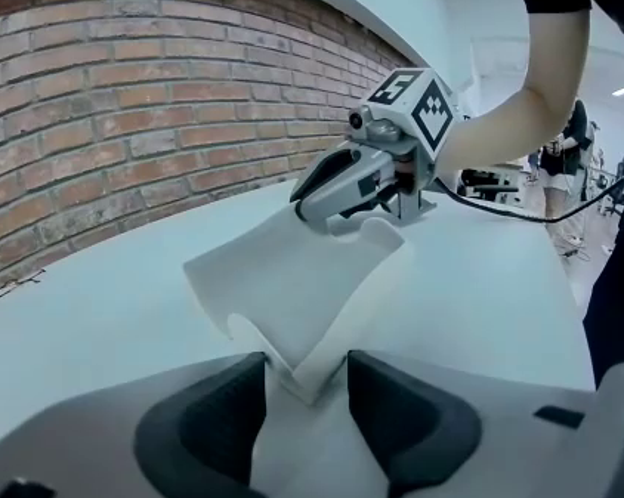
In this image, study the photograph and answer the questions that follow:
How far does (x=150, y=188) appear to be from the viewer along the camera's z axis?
45.1 centimetres

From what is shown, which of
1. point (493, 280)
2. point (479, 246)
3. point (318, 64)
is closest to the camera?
point (493, 280)

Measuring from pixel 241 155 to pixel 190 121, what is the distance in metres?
0.178

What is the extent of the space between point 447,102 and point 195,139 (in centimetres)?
56.0

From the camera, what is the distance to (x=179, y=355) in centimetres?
12.8

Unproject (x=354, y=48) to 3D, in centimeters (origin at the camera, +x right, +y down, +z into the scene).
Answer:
(20.6, -94.4, 82.1)

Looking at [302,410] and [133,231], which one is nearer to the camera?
[302,410]

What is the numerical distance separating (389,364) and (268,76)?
0.794 m

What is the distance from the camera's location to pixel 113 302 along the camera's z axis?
0.175 metres

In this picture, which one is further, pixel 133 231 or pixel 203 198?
pixel 203 198

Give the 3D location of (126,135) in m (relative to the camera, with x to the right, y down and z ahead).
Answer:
(-0.413, -0.255, 0.372)

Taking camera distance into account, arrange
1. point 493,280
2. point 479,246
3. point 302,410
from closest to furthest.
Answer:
point 302,410 → point 493,280 → point 479,246

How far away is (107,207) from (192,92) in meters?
0.352

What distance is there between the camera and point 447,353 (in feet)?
0.382

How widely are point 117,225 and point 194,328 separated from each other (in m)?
0.466

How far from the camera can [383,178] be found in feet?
0.674

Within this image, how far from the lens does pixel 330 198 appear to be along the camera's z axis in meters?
0.195

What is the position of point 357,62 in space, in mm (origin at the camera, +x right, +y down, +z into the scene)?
(222, -889, 866)

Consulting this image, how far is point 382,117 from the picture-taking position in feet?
0.645

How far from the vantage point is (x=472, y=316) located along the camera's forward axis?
0.139 meters

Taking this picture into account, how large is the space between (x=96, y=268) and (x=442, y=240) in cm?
46.6

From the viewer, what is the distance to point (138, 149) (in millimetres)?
404

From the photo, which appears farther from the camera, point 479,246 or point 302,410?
point 479,246
